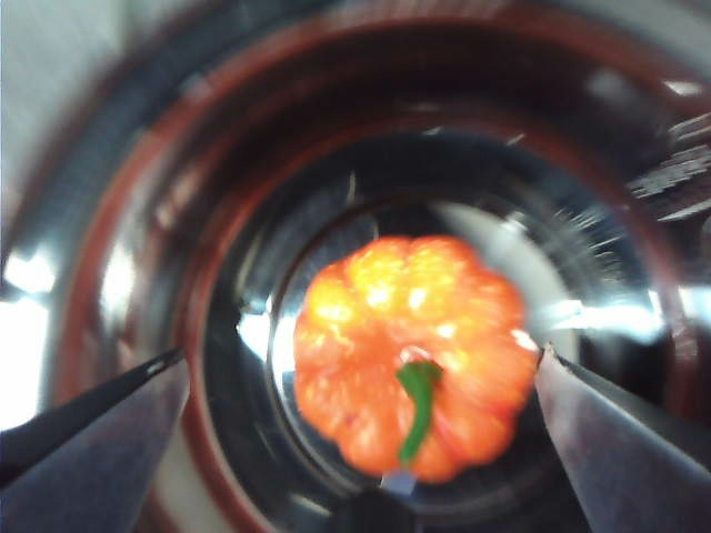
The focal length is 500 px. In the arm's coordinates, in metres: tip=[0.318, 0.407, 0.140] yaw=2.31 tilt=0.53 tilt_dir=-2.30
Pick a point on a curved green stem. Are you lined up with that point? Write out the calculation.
Curved green stem: pixel (419, 384)
Spot straight below the gripper: (365, 360)
Error right in the picture ≈ 0.015 m
Error up in the picture ≈ -0.006 m
Picture right, in the arm's axes = (cos(yaw), sin(yaw)) = (cos(2.31), sin(2.31)) = (-0.674, 0.739)
Picture up, in the arm's axes = (-sin(yaw), cos(yaw)) = (-0.739, -0.674)
Move = error right * picture right + error up * picture up = 0.015 * (-0.674, 0.739) + (-0.006) * (-0.739, -0.674) = (-0.006, 0.015) m
Goal = tip + move = (0.318, 0.407) + (-0.006, 0.015) = (0.312, 0.422) m
Length of the move = sqrt((-0.006)^2 + 0.015^2) = 0.016 m
Lined up (within 0.02 m)? 0.016 < 0.02, so yes
